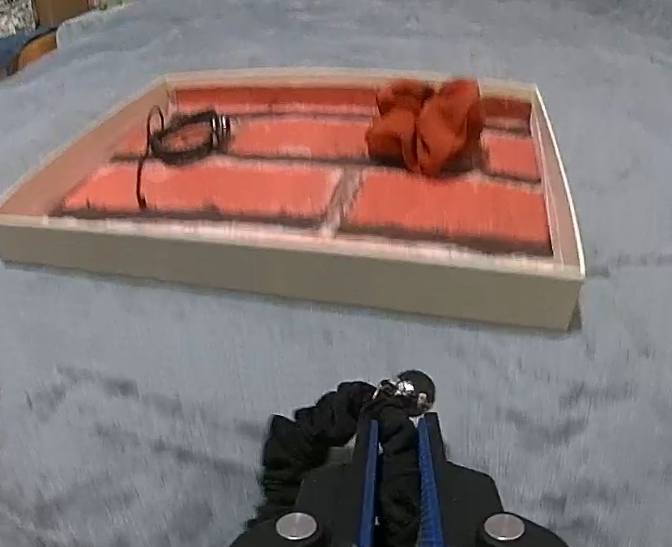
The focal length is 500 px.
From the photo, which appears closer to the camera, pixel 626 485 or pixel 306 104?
pixel 626 485

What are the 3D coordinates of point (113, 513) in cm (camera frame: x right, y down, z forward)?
(-7.8, 7.9, 14.5)

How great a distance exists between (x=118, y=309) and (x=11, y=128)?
442mm

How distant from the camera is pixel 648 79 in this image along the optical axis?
1.587ft

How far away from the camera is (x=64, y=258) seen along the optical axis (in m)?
0.249

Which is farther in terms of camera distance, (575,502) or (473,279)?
(473,279)

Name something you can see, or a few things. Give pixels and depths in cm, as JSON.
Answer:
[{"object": "black scrunchie", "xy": [311, 441], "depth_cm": 11.9}]

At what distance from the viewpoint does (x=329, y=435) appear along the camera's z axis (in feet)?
0.388

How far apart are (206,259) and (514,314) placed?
0.136m

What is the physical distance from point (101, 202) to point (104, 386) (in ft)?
0.553

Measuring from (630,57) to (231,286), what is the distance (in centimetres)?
64.5

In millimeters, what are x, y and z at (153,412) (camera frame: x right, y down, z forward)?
(-71, 52, 178)

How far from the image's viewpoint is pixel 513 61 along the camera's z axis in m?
0.521

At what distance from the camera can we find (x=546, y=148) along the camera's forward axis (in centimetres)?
28.9

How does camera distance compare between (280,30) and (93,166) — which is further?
(280,30)

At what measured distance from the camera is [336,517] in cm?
7.6

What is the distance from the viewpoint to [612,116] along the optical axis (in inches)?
15.40

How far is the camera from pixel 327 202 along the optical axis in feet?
0.949
